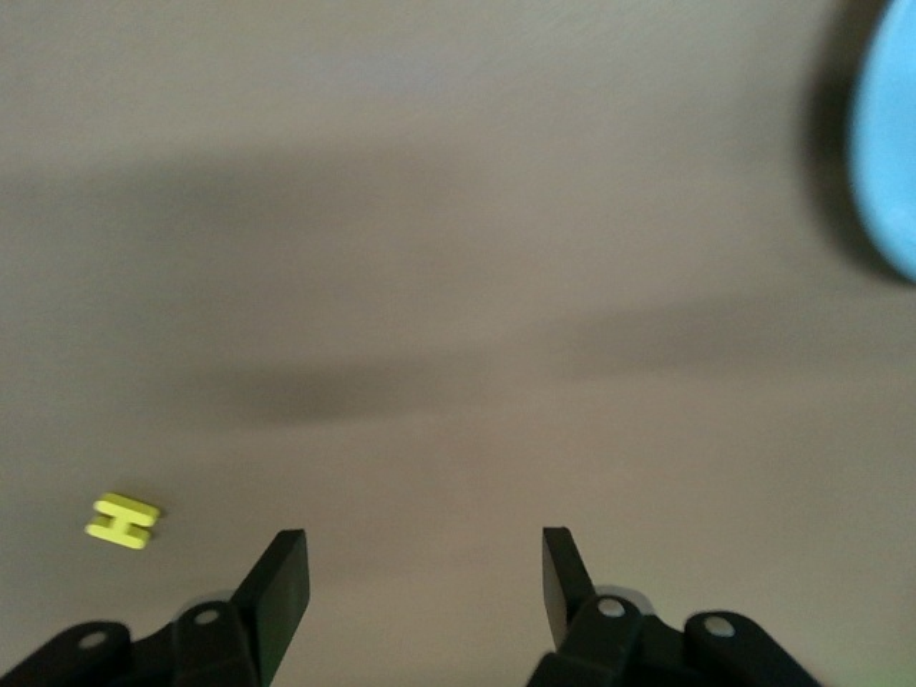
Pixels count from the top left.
the blue plate @ column 882, row 146 lateral position vs fingertips - right by 198 mm
jaw tips to the blue plate @ column 882, row 146 forward along the gripper's axis - 94 mm
